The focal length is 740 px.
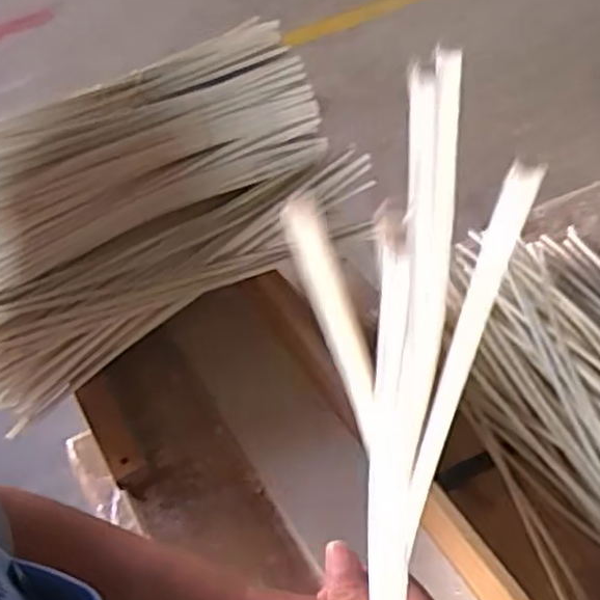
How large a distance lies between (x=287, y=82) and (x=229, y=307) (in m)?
0.25

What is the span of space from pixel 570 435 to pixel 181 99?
0.54 metres

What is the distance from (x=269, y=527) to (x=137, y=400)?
21.8 cm

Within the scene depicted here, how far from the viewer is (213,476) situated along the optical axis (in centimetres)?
68.4

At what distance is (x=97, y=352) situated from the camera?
722 millimetres

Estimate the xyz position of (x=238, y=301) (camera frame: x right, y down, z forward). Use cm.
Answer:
(-6.5, 0.2, 77.0)

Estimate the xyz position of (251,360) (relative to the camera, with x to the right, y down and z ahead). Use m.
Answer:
(-0.050, 0.063, 0.762)

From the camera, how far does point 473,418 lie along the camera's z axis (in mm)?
834

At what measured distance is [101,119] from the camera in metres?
0.76

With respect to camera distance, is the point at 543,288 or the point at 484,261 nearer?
the point at 484,261

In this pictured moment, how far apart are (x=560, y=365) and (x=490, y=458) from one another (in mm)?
137

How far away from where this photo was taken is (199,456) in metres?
0.71

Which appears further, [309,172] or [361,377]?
[309,172]

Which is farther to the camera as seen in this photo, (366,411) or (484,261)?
(366,411)

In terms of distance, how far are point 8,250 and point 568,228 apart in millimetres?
748

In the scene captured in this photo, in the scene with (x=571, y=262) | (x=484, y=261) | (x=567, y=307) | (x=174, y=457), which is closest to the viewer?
(x=484, y=261)

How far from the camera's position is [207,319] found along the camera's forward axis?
773 millimetres

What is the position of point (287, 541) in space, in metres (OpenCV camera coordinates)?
(-0.011, 0.210, 0.633)

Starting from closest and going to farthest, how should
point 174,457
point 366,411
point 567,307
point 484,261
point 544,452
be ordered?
point 484,261 → point 366,411 → point 174,457 → point 544,452 → point 567,307

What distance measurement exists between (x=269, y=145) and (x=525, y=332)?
36.5 centimetres

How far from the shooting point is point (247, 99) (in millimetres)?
790

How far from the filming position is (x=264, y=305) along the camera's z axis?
76.4 cm

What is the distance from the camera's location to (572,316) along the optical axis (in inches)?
34.85
